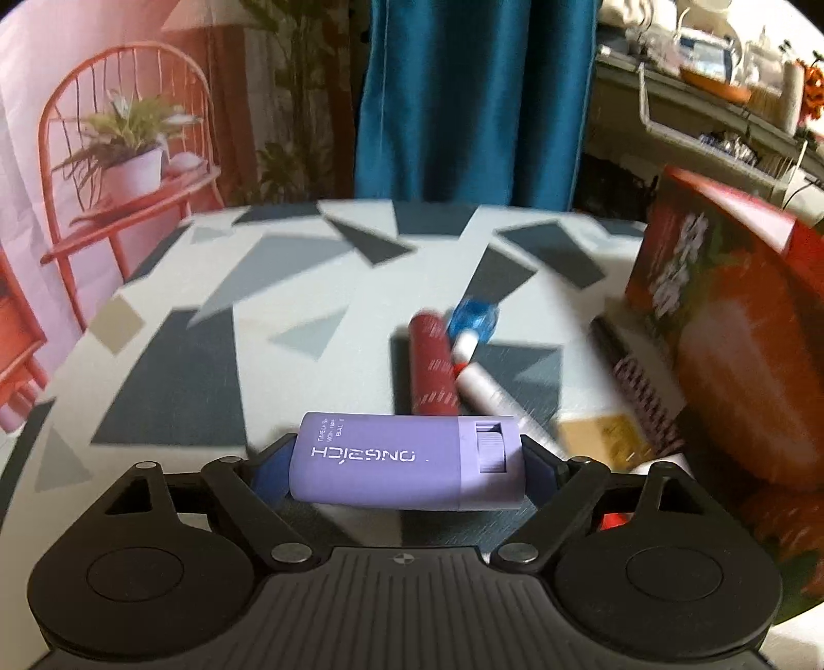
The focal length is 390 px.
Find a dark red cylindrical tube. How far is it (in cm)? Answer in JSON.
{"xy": [433, 371], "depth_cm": 21.1}
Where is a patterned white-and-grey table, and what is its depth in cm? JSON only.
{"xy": [170, 361], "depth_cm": 23.6}
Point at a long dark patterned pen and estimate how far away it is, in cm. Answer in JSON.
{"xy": [639, 382], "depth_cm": 21.4}
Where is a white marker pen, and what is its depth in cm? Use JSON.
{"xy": [490, 392], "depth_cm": 20.7}
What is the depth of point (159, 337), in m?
0.254
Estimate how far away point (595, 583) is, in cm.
4.8
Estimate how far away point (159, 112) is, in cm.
56.0
